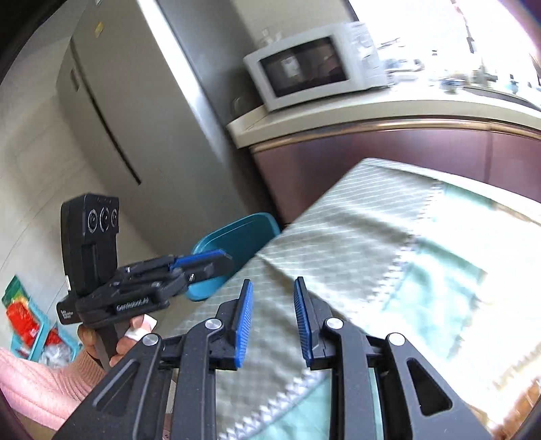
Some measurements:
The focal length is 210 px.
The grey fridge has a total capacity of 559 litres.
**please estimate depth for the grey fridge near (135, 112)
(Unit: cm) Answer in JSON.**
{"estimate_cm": 49.6}

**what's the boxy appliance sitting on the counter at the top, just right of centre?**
a microwave

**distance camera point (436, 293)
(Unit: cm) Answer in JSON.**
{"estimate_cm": 14.6}

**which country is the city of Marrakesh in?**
Marrakesh is in Morocco.

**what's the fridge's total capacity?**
The fridge's total capacity is 559 litres.

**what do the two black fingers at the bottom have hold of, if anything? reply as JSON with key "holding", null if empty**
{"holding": null}

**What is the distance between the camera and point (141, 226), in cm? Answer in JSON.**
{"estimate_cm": 103.7}

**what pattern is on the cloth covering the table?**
wide stripes

